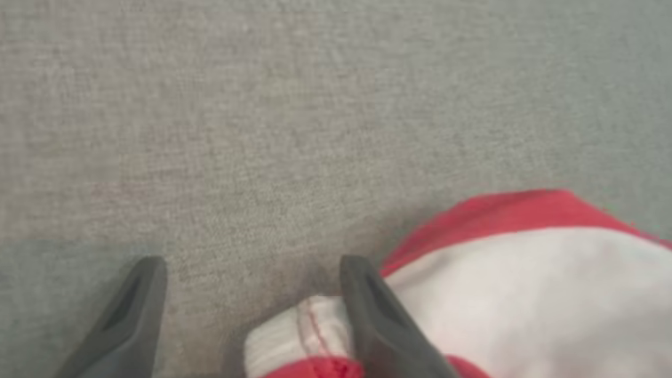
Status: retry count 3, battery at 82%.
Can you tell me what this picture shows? A close-up from a gripper's camera shows two dark gripper fingers by a red and white cloth item on a grey woven-looking surface.
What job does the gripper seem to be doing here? It seems to be handling or picking up a piece of cloth.
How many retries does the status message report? It reports 3 retries.
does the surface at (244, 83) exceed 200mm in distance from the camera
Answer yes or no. no
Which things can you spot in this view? I can see two dark gripper fingers, a red and white fabric item and a grey fabric-like surface.
